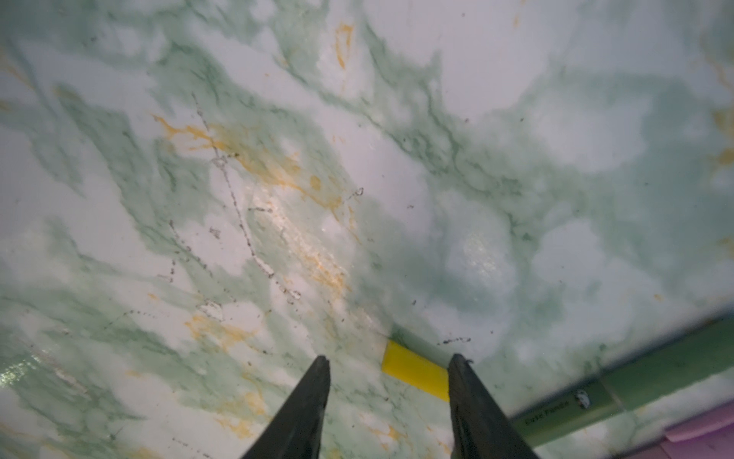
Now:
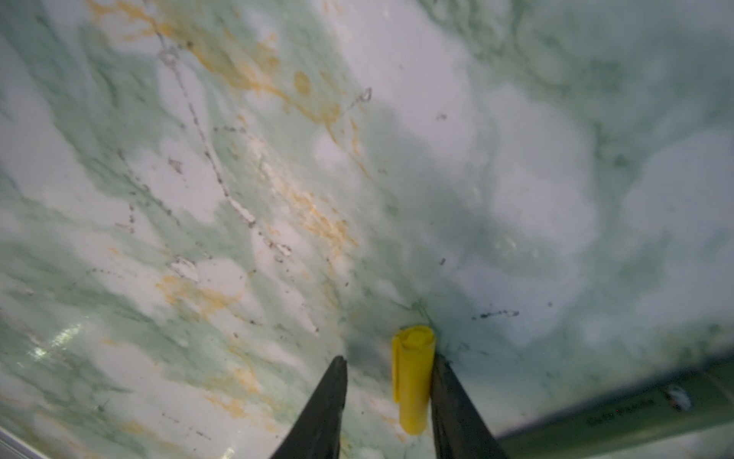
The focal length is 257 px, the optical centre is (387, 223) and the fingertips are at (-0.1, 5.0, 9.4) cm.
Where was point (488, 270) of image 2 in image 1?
[447, 308]
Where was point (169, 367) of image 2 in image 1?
[185, 394]
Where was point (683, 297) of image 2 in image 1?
[579, 326]
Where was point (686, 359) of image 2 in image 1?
[588, 370]
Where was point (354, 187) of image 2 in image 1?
[350, 250]
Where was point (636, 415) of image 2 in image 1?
[556, 414]
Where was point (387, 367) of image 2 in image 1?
[373, 385]
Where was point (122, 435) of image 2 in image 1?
out of view
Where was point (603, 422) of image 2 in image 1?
[535, 421]
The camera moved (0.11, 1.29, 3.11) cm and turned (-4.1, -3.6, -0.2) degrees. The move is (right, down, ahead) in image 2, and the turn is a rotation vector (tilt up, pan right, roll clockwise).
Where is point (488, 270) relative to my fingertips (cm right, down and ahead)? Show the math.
Match in image 1: (447, 308)
Lens distortion: small
With the camera's turn undone = (447, 308) rotated by (4.1, 3.6, 0.2) degrees = (463, 289)
Parallax in x = 463 - 488 = -25 px
Pixels from centre = 463 - 387 = 76 px
Depth = (focal length * move right - pixels from centre * move ahead) / parallax = (257 * 0.11 - 76 * 3.11) / (-25) = (28.27 - 236.36) / (-25) = -208.09 / (-25) = 8.3 cm
Right of the camera = (x - centre x) * depth / focal length = (488 - 387) * 8.3 / 257 = 3.3 cm
Down from the camera = (y - centre y) * depth / focal length = (270 - 223) * 8.3 / 257 = 1.5 cm
From the fingertips = (right, down, depth) - fingertips = (3.3, 1.5, 8.3) - (-0.1, 5.0, 9.4) = (3.4, -3.5, -1.1) cm
Between the fingers? no
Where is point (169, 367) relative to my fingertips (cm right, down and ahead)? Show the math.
Match in image 1: (185, 394)
Lens distortion: small
With the camera's turn undone = (185, 394) rotated by (4.1, 3.6, 0.2) degrees = (217, 361)
Parallax in x = 217 - 169 = 48 px
Pixels from centre = 217 - 387 = -170 px
Depth = (focal length * move right - pixels from centre * move ahead) / parallax = (257 * 0.11 - (-170) * 3.11) / 48 = (28.27 - (-528.7)) / 48 = 556.97 / 48 = 11.6 cm
Right of the camera ~ -10.0 cm
Down from the camera ~ 6.1 cm
From the fingertips = (right, down, depth) - fingertips = (-10.0, 6.1, 11.6) - (-0.1, 5.0, 9.4) = (-9.9, 1.1, 2.2) cm
Between the fingers? no
